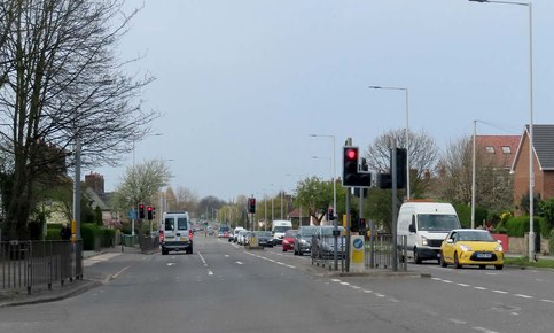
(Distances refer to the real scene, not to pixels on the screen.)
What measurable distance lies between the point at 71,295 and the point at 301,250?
109 ft

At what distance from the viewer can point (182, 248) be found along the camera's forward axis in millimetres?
61983

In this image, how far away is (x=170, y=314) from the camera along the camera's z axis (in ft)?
56.3

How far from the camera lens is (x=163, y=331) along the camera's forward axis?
14195 mm

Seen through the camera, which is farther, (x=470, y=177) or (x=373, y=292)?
(x=470, y=177)

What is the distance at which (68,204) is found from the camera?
72.6 metres

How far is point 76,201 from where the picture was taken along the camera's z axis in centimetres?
3520

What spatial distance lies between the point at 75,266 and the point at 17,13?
12.6m

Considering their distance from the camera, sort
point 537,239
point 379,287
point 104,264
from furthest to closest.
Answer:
point 537,239, point 104,264, point 379,287

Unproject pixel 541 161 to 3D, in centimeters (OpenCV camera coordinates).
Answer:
(2099, -40, 7468)

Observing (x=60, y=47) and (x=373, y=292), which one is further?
(x=60, y=47)

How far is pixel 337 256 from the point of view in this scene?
106 ft

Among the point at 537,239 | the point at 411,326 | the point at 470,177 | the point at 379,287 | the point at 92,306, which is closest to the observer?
the point at 411,326

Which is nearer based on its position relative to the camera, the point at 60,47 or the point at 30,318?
the point at 30,318

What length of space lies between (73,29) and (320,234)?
13.6 meters

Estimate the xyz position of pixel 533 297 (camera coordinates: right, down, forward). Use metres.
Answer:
(5.54, 2.83, 20.25)

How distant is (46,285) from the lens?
2362 cm

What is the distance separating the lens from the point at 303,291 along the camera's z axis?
23.1 metres

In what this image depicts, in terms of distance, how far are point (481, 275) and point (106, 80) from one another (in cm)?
1706

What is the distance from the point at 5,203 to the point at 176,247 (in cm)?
1858

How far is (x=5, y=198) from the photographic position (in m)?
44.5

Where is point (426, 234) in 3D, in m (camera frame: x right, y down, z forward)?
(6.62, 3.03, 41.62)

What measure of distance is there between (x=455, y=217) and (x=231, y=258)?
1275 cm
